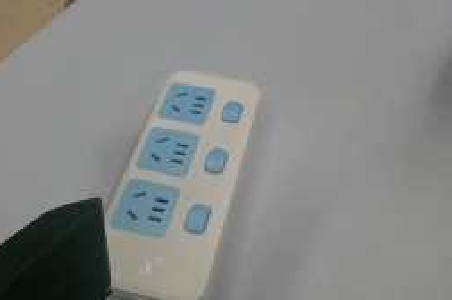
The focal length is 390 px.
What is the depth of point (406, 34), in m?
0.360
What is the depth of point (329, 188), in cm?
28.1
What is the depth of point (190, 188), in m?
0.243
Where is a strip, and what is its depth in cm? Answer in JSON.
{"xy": [179, 181], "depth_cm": 24.5}
